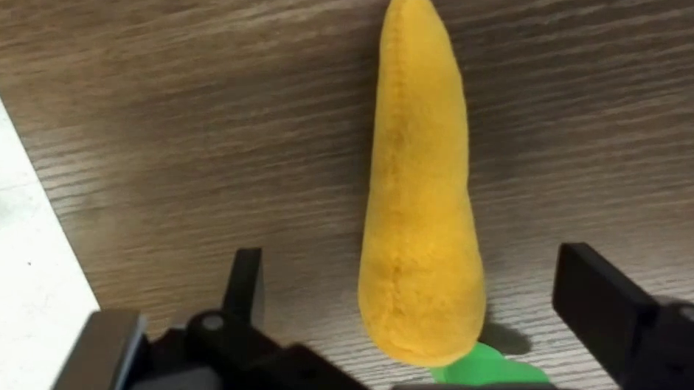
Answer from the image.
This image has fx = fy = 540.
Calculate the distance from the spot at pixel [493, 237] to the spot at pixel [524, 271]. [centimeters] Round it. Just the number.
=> 2
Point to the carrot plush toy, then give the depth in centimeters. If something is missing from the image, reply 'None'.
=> [421, 195], 14 cm
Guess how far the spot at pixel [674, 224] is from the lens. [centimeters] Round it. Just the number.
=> 19
